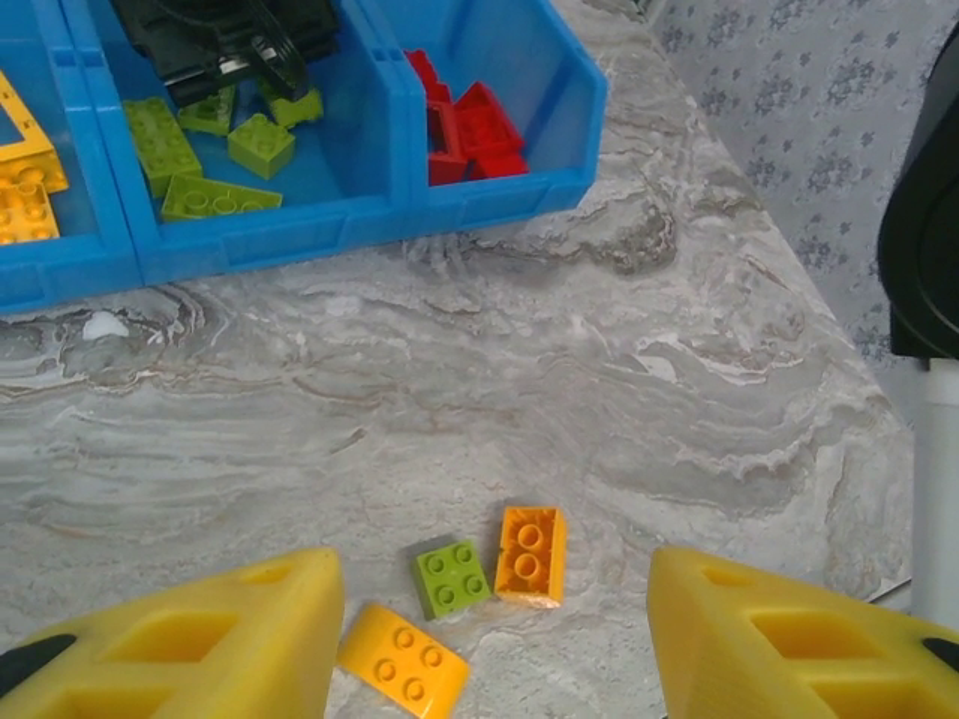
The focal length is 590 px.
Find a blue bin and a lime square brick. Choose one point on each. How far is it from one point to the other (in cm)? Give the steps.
Blue bin: at (92, 261), depth ≈ 28.4 cm
Lime square brick: at (451, 580), depth ≈ 30.1 cm
Difference in the image plane ≈ 23.8 cm
Depth difference = 30.1 - 28.4 = 1.7 cm
Total distance = √(difference in the image plane² + depth difference²) = √(23.8² + 1.7²) = 23.9 cm
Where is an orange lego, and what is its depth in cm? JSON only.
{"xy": [387, 652], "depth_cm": 27.6}
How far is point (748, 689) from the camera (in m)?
0.059
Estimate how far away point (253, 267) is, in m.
0.346
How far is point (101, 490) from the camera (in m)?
0.285
